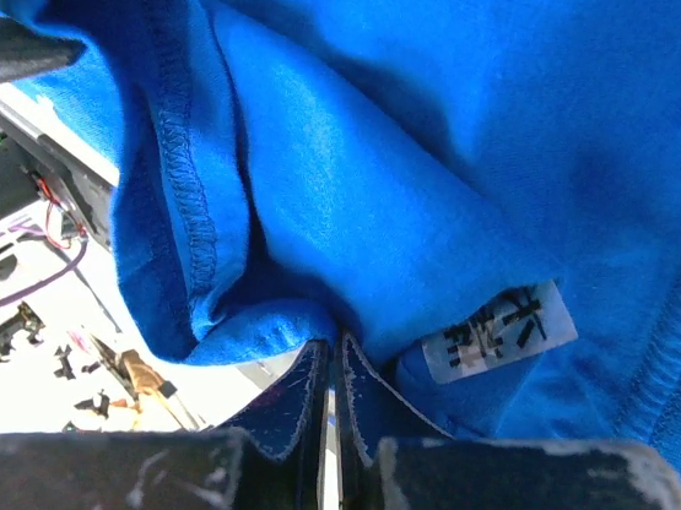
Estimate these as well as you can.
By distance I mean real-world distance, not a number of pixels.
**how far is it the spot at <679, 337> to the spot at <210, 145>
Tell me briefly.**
Straight line: 10.9 centimetres.

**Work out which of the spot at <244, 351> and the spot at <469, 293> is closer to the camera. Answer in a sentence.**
The spot at <469, 293> is nearer the lens.

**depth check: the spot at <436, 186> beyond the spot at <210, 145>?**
No

